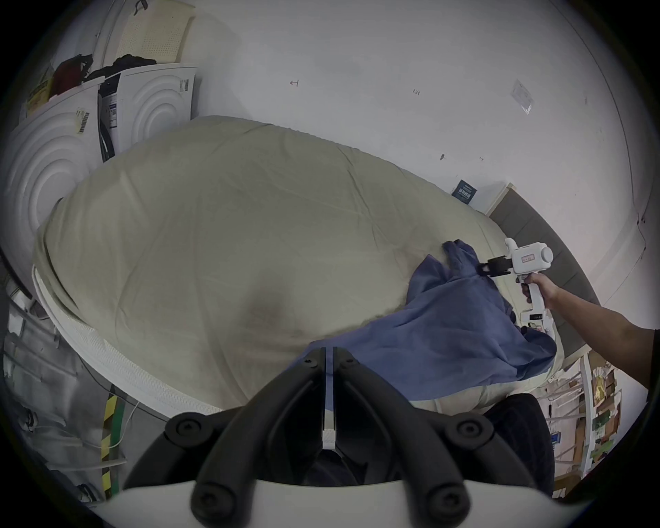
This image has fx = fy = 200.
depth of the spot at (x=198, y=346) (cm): 17
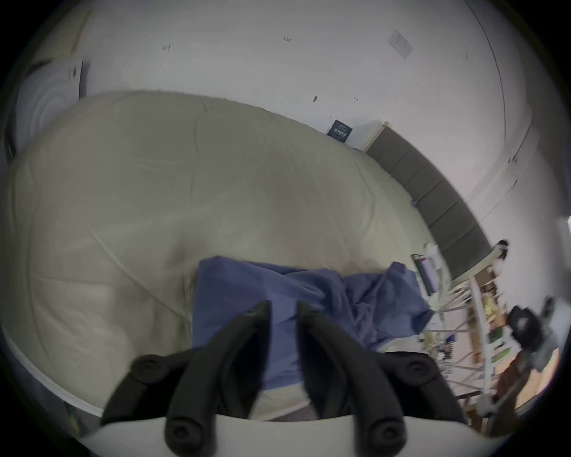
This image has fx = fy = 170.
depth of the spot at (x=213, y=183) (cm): 27
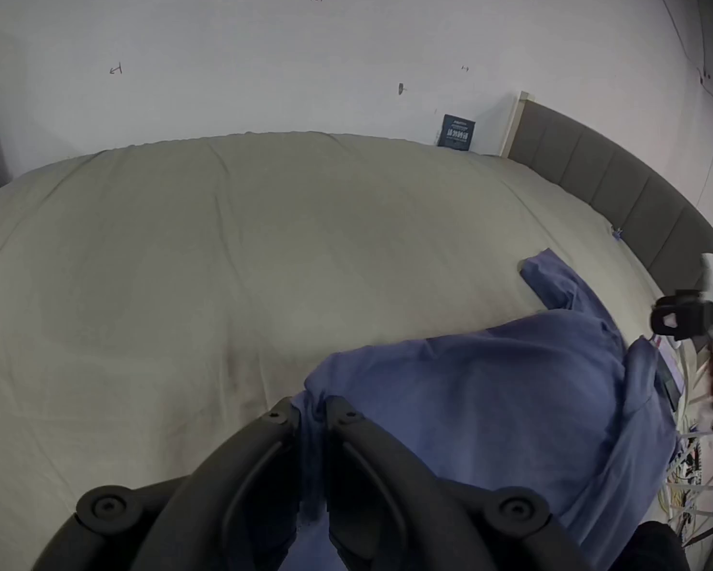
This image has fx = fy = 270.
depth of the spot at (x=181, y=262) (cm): 26
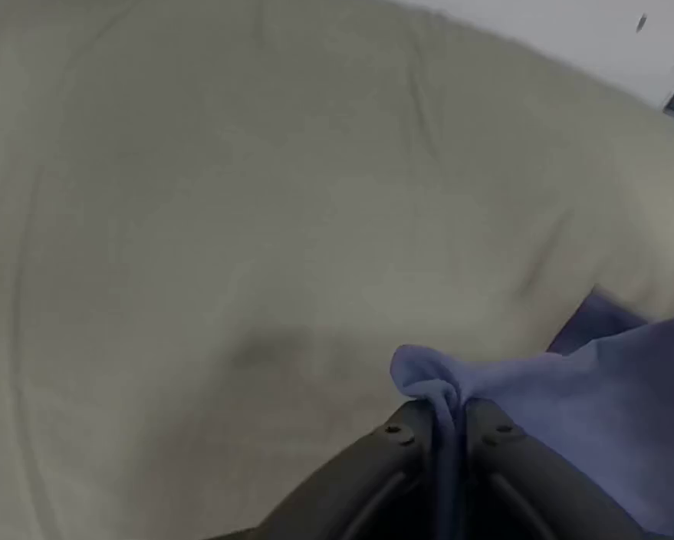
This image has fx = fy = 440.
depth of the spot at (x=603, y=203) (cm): 46
